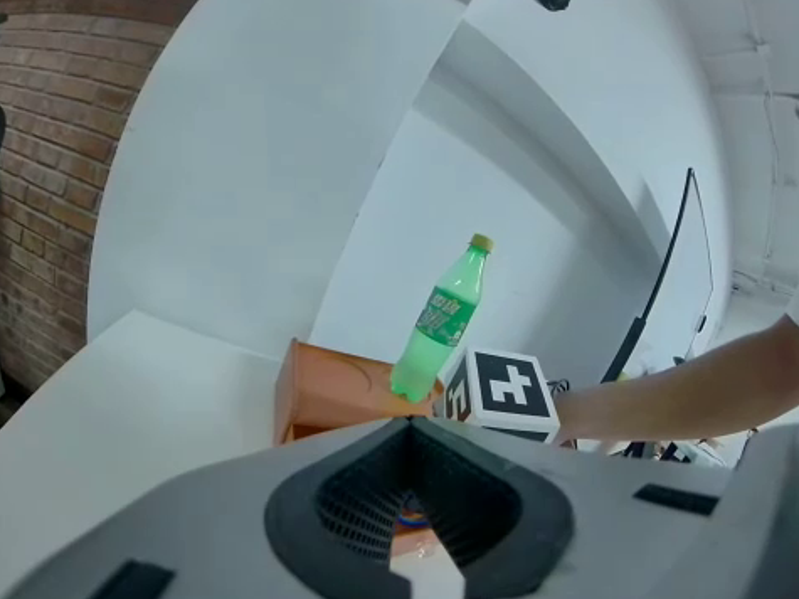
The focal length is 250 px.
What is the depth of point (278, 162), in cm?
31.4
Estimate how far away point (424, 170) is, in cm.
56.8
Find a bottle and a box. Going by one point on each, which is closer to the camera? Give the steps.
Bottle: at (443, 325), depth ~ 30.5 cm
Box: at (328, 399), depth ~ 26.2 cm
Depths: 26.2 < 30.5
Closer to the camera: box
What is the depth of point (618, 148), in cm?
55.5
